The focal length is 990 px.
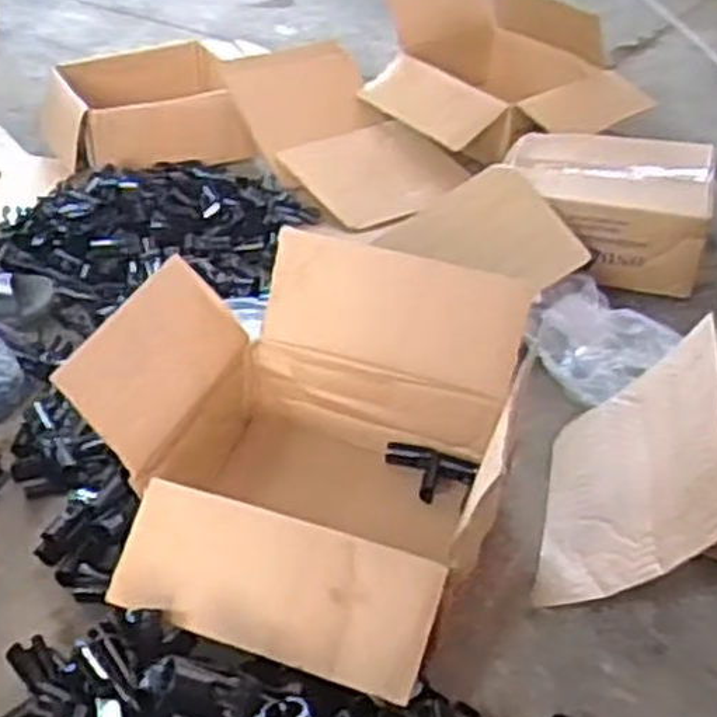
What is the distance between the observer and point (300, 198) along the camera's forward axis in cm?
185.0

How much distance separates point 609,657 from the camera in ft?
3.43

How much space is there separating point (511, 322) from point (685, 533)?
1.049 ft

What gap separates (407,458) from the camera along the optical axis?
1237mm

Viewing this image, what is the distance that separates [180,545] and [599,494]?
51.7 cm

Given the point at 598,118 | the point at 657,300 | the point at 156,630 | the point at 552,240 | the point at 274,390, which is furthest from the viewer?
the point at 598,118

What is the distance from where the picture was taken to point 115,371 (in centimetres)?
106.0

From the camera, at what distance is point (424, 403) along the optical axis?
1.23m

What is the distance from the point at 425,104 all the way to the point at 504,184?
21.02 inches

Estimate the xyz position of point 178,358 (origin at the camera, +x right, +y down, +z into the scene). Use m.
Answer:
(-0.203, 0.000, 1.106)

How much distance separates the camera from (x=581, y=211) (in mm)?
1655

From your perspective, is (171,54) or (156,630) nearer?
(156,630)

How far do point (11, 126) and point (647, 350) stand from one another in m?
1.55

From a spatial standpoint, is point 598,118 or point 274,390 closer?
point 274,390

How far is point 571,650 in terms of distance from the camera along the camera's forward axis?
41.27 inches

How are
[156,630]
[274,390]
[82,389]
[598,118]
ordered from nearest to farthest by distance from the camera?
[156,630] < [82,389] < [274,390] < [598,118]

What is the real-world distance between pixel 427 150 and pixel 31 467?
3.839ft

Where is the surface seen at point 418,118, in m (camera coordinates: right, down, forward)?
(0.123, -0.495, 2.060)

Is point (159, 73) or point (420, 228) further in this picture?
point (159, 73)

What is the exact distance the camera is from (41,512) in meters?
1.19

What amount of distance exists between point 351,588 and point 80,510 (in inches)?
13.95

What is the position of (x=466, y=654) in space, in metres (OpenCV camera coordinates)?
(0.112, 0.307, 1.025)

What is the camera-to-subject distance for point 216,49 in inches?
84.17
